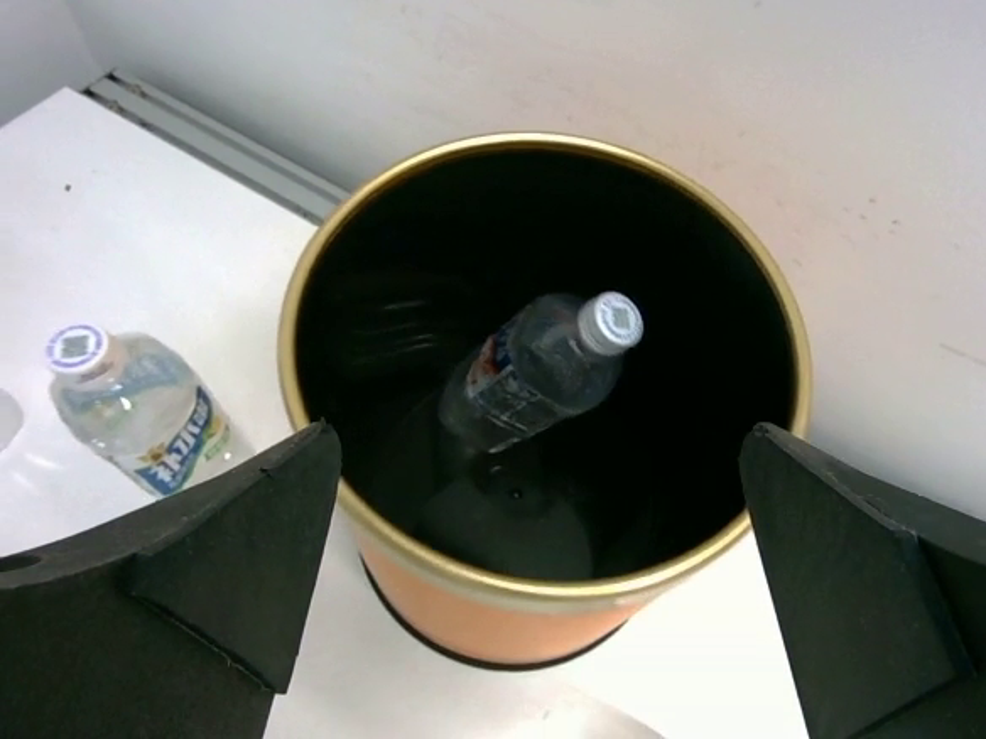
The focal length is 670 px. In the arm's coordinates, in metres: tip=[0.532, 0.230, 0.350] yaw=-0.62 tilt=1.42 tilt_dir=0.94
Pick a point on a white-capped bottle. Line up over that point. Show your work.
White-capped bottle: at (125, 393)
Spot straight below the gripper: (486, 653)
Gap right in the image ≈ -0.197 m
Gap up in the image ≈ 0.099 m
Image right, in the arm's axes = (cos(yaw), sin(yaw)) = (cos(-0.62), sin(-0.62)) = (0.814, -0.581)
Image up, in the arm's axes = (-sin(yaw), cos(yaw)) = (0.581, 0.814)
Move = gap right × image right + gap up × image up = -0.197 × (0.814, -0.581) + 0.099 × (0.581, 0.814) = (-0.103, 0.195) m
Goal = tip + move = (0.532, 0.230) + (-0.103, 0.195) = (0.429, 0.425) m
Distance to move = √((-0.103)² + 0.195²) = 0.221 m
Lined up before moving (within 0.02 m)? 0.221 ≥ 0.02, so no
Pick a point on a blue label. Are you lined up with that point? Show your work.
Blue label: at (171, 469)
Spot straight below the gripper: (486, 653)
Gap right in the image ≈ -0.194 m
Gap up in the image ≈ 0.084 m
Image right, in the arm's axes = (cos(yaw), sin(yaw)) = (cos(-0.62), sin(-0.62)) = (0.814, -0.581)
Image up, in the arm's axes = (-sin(yaw), cos(yaw)) = (0.581, 0.814)
Move = gap right × image right + gap up × image up = -0.194 × (0.814, -0.581) + 0.084 × (0.581, 0.814) = (-0.109, 0.181) m
Goal = tip + move = (0.532, 0.230) + (-0.109, 0.181) = (0.423, 0.411) m
Distance to move = √((-0.109)² + 0.181²) = 0.211 m
Lined up (within 0.02 m)? 0.211 ≥ 0.02, so no
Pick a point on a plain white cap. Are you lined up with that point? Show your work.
Plain white cap: at (610, 318)
Spot straight below the gripper: (486, 653)
Gap right in the image ≈ 0.048 m
Gap up in the image ≈ 0.128 m
Image right, in the arm's axes = (cos(yaw), sin(yaw)) = (cos(-0.62), sin(-0.62)) = (0.814, -0.581)
Image up, in the arm's axes = (-sin(yaw), cos(yaw)) = (0.581, 0.814)
Move = gap right × image right + gap up × image up = 0.048 × (0.814, -0.581) + 0.128 × (0.581, 0.814) = (0.113, 0.076) m
Goal = tip + move = (0.532, 0.230) + (0.113, 0.076) = (0.645, 0.306) m
Distance to move = √(0.113² + 0.076²) = 0.136 m
Lined up (within 0.02 m)? 0.136 ≥ 0.02, so no
